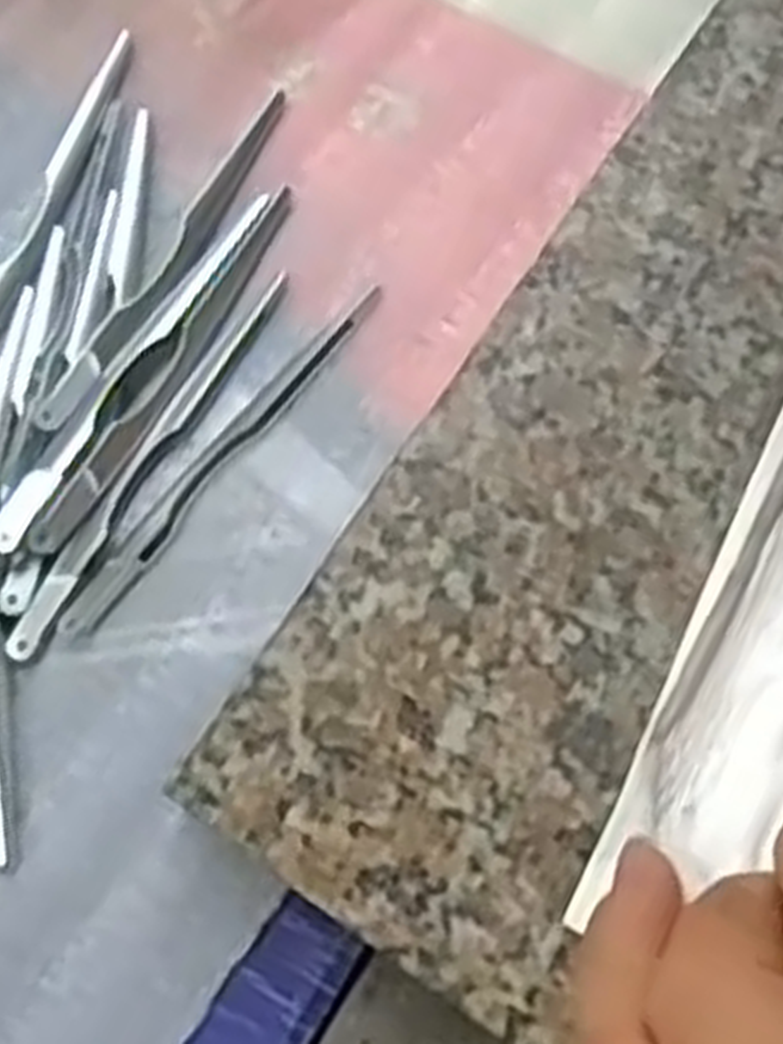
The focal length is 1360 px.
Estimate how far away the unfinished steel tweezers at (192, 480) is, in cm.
30.1
